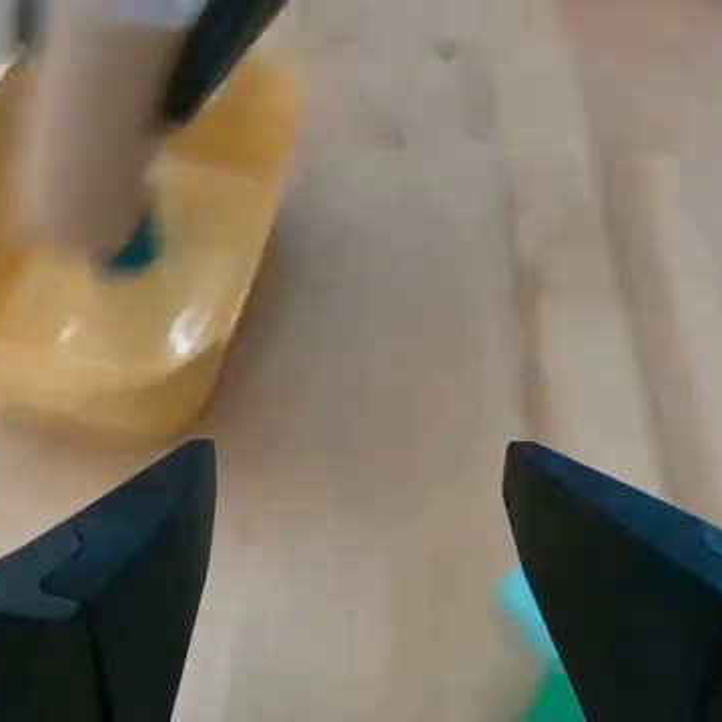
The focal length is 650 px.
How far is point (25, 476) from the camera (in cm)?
21.3
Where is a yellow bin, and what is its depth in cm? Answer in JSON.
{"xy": [91, 347], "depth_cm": 23.8}
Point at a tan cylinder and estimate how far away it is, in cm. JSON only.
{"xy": [109, 39], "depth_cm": 12.8}
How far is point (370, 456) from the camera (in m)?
0.227
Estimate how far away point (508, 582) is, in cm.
20.6
